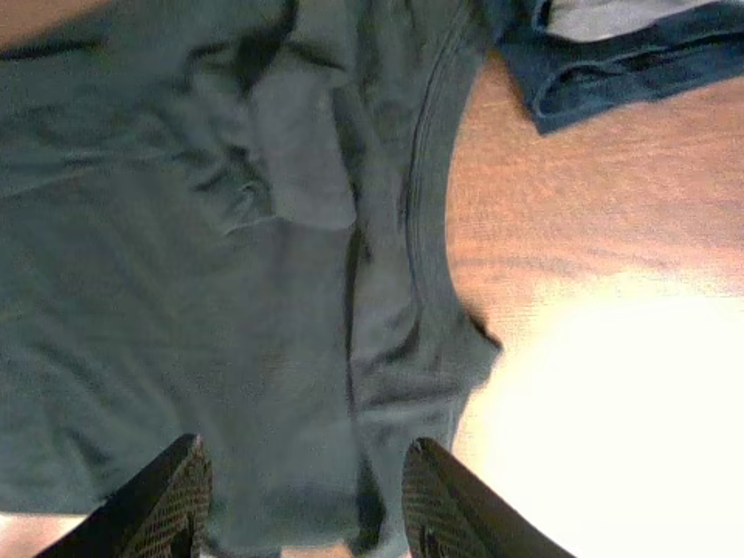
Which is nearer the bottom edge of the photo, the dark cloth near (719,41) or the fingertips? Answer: the fingertips
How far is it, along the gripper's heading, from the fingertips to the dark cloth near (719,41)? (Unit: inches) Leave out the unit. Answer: 8.0
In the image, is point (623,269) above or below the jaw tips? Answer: above
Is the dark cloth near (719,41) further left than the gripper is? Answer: no
